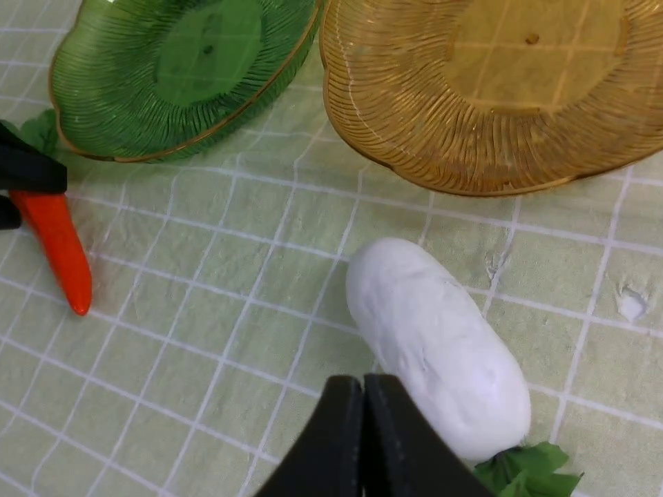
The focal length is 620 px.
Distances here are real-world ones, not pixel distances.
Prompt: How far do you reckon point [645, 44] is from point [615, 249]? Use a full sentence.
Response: The distance from point [645, 44] to point [615, 249] is 12.3 cm.

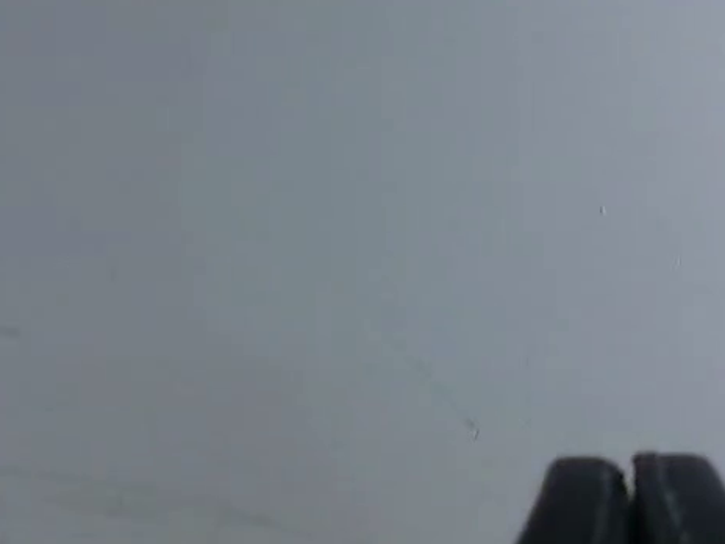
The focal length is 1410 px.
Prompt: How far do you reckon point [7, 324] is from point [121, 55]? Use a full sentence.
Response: The distance from point [7, 324] to point [121, 55] is 11.9 cm.

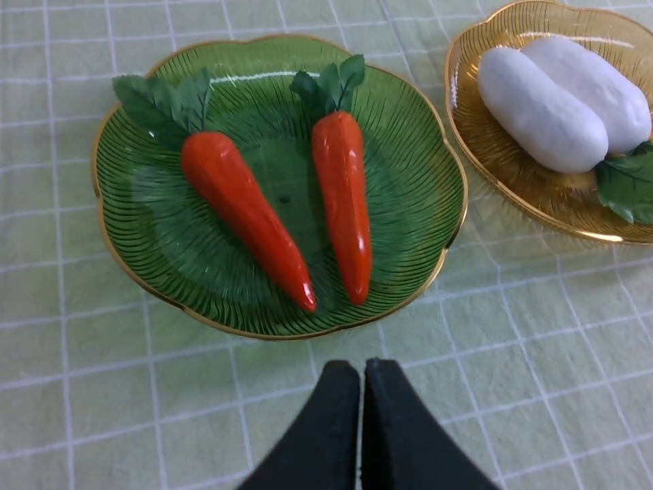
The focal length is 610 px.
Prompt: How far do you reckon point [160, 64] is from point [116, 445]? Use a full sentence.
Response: The distance from point [160, 64] to point [116, 445] is 25.8 cm.

